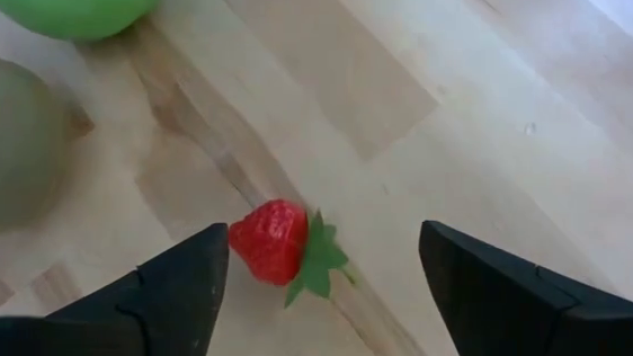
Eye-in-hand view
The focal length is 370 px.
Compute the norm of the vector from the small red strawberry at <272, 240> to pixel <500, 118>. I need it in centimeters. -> Estimated: 11.5 cm.
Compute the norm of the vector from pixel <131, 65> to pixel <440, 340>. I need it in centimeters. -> Estimated: 19.0 cm.
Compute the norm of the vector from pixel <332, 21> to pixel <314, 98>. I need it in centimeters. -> Estimated: 4.2 cm.
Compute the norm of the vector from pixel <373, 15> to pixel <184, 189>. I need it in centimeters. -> Estimated: 12.3 cm.
